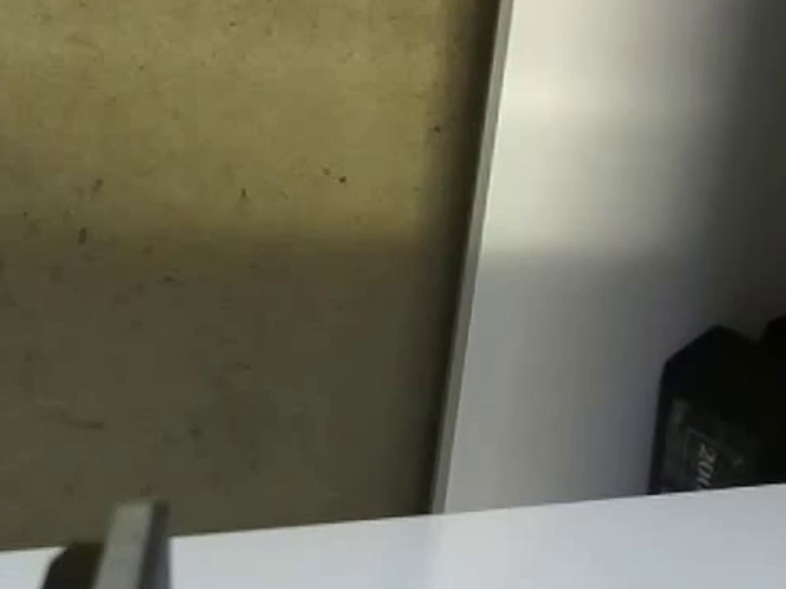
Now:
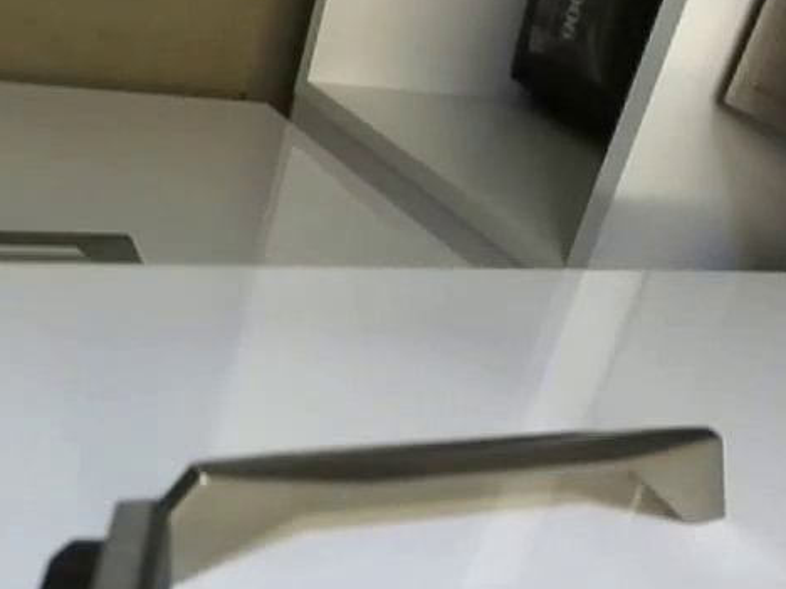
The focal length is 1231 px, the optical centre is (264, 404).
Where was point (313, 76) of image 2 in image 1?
hidden
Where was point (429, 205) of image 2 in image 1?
out of view
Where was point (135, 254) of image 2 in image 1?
out of view
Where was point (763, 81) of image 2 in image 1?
out of view
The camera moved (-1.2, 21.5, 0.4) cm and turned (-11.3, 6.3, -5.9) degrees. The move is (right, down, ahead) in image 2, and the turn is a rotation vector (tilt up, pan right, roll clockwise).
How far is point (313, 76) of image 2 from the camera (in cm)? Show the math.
Same point in image 1: hidden, so can't triangulate
Estimated depth ≈ 103.9 cm
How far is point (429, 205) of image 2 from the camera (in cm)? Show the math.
Same point in image 1: out of view, so can't triangulate
Estimated depth ≈ 86.1 cm
